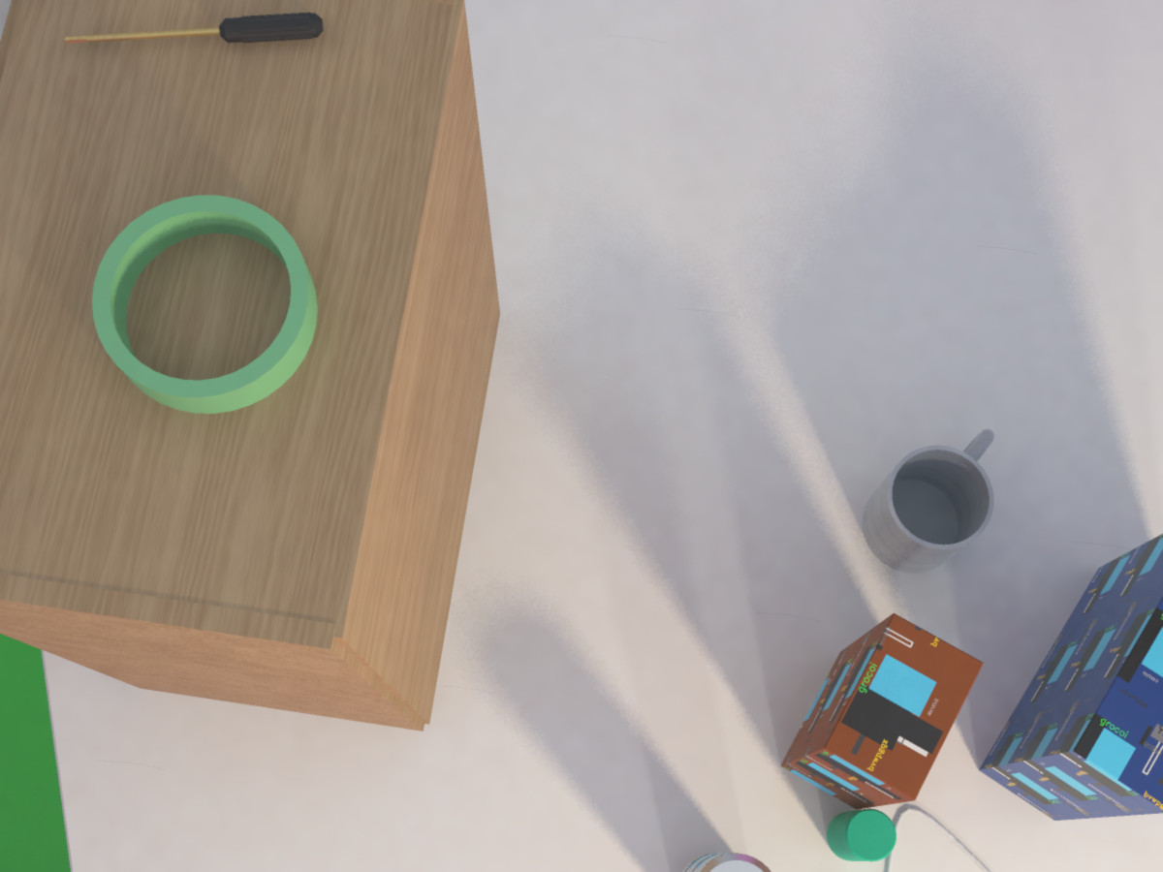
Of the box at 882,715 and the mug at 929,506, the camera is closer to the box.
Of the cylinder at 862,835 and point 967,166, the camera is closer to the cylinder at 862,835.
Of point 40,402 and point 352,713, the camera is closer to point 40,402.
Of point 753,853 and point 904,757, the camera is closer to point 904,757.
